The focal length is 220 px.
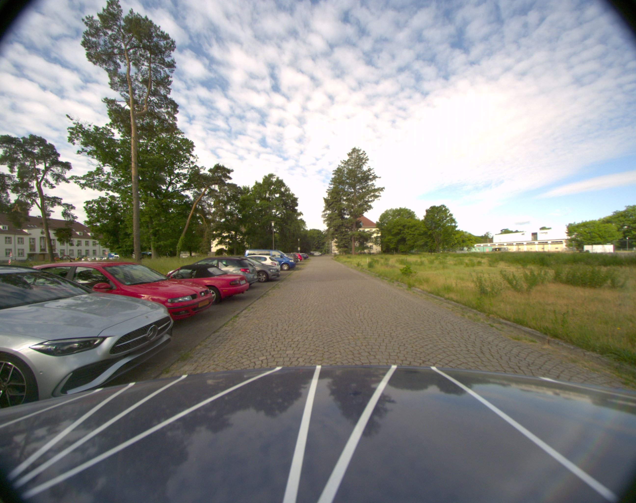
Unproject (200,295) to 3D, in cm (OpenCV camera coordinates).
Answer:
(-292, 102, 551)

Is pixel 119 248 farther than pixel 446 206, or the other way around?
pixel 119 248

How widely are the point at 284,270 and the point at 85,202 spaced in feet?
212

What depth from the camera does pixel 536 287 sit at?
329 inches

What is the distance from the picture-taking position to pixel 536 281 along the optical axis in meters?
7.05

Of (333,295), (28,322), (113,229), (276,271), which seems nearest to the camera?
(28,322)

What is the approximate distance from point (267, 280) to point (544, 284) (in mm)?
11914

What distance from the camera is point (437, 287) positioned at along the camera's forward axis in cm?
904

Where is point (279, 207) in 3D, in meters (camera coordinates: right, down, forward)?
(-11.91, -13.88, 66.61)

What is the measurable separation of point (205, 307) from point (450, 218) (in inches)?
2169

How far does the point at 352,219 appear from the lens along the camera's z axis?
58.2 meters

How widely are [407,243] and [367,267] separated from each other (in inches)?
2002

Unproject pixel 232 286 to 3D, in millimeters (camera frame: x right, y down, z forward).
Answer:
(-2676, 993, 6897)

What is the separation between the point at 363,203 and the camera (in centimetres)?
6311

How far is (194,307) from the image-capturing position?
5073mm

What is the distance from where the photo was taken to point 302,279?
45.5 ft

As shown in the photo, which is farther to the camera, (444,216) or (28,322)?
(444,216)

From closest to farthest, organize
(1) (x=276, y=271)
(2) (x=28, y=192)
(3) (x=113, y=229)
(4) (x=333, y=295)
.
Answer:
(4) (x=333, y=295) < (1) (x=276, y=271) < (2) (x=28, y=192) < (3) (x=113, y=229)

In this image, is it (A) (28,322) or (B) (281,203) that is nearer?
(A) (28,322)

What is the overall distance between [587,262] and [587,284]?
9895 millimetres

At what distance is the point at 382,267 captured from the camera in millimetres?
18507

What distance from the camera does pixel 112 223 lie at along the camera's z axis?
54767 millimetres

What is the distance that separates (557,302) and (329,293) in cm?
706
